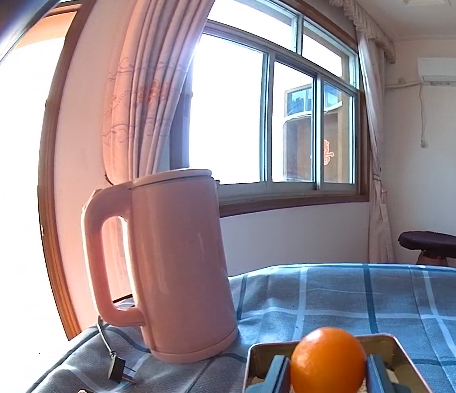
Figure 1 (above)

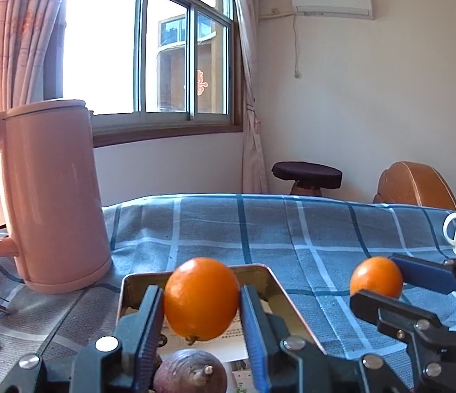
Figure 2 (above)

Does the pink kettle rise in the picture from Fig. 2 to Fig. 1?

no

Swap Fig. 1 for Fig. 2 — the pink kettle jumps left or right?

left

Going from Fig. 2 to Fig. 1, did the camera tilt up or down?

up

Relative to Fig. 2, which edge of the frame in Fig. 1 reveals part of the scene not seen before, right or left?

left

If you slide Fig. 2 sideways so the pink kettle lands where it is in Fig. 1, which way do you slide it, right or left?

right

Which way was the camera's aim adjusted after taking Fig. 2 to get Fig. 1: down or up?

up

